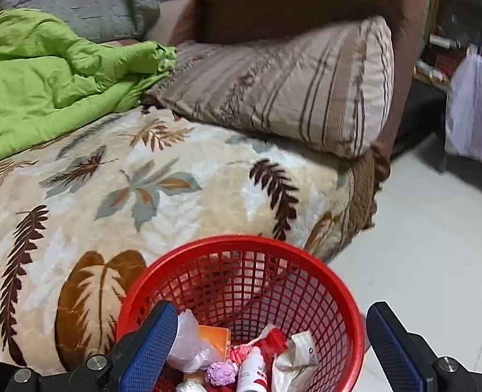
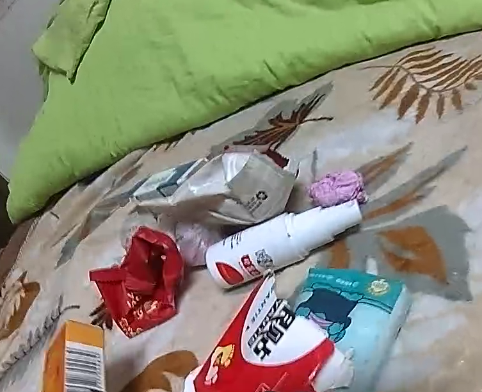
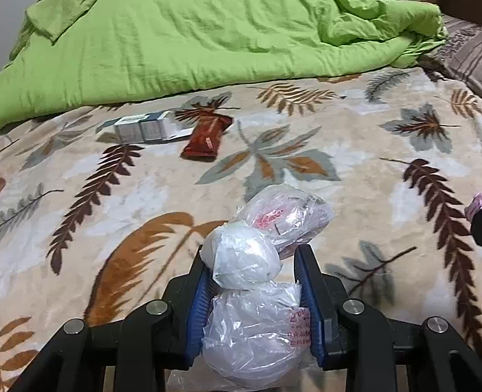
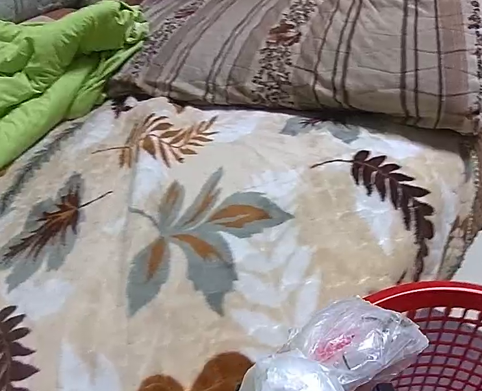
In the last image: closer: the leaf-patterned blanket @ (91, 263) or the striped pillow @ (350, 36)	The leaf-patterned blanket.
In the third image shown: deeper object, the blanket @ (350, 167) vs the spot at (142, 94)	The spot at (142, 94).
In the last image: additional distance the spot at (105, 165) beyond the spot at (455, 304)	0.23 metres.
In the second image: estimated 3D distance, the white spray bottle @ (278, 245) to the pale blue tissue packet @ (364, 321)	0.08 metres.
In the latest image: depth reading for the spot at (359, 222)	0.31 metres.
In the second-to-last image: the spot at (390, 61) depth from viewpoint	0.56 metres.
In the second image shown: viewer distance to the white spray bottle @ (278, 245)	0.23 metres.
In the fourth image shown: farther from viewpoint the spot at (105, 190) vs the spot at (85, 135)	The spot at (85, 135).
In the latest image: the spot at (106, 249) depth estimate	0.32 metres.
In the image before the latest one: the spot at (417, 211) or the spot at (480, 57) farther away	The spot at (480, 57).
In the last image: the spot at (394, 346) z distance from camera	0.10 metres.
